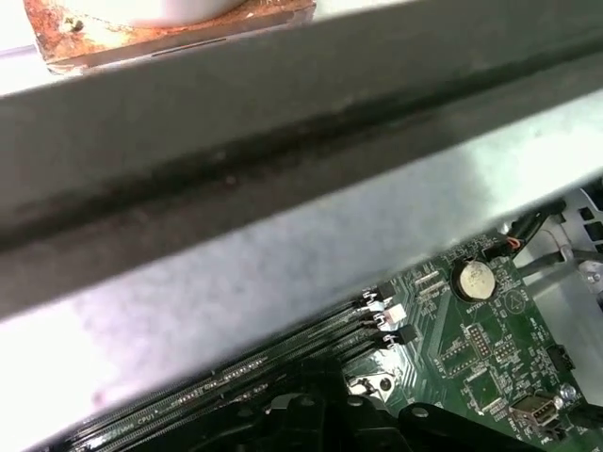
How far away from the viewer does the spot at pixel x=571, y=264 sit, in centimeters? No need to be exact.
Close to 23 cm.
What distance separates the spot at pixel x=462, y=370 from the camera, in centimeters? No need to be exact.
The spot at pixel x=462, y=370 sits about 18 cm away.
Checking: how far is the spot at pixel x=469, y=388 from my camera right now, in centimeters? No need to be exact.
Roughly 18 cm.
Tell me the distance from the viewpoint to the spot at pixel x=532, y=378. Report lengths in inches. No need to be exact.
I'd say 7 in.
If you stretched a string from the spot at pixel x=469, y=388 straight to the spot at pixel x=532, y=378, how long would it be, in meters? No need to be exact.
approx 0.04 m
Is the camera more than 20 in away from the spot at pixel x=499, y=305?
no
